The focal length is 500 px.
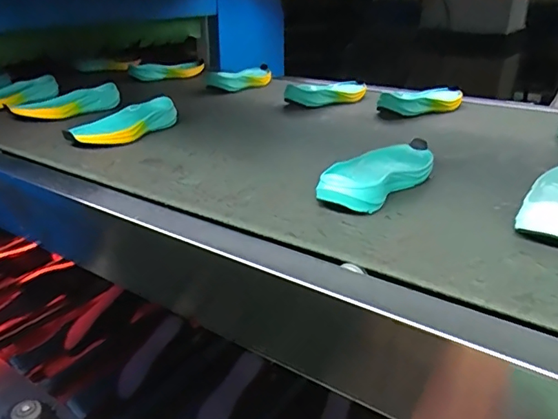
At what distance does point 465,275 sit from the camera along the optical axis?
0.42m

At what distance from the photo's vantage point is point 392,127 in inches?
34.17

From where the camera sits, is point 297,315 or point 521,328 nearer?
point 521,328

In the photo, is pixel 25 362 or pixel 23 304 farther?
pixel 23 304

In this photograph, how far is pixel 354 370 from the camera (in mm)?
768

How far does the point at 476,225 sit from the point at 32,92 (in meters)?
0.92

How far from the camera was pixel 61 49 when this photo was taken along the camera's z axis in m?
1.11

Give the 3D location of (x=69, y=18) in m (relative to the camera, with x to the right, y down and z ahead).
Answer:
(-0.401, -0.365, 0.965)

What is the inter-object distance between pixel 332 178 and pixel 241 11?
1.04m

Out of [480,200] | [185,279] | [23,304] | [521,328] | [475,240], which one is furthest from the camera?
[23,304]

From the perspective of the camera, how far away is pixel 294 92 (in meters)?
0.99

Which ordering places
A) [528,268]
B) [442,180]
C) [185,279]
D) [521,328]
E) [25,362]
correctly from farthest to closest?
[25,362], [185,279], [442,180], [528,268], [521,328]

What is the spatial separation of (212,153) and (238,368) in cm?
39.6

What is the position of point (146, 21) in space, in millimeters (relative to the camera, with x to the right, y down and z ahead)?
(-313, -446, 1196)

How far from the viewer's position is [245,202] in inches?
22.43

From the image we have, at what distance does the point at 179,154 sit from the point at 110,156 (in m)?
0.10

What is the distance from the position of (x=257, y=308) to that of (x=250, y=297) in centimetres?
1.9

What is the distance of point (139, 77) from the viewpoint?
4.155 feet

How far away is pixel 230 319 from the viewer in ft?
2.33

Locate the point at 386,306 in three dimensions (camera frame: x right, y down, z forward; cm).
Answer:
(8.1, 7.3, 37.9)

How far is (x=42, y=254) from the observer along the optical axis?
1.40 m

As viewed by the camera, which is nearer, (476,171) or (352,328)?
(476,171)

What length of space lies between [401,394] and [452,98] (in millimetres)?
561
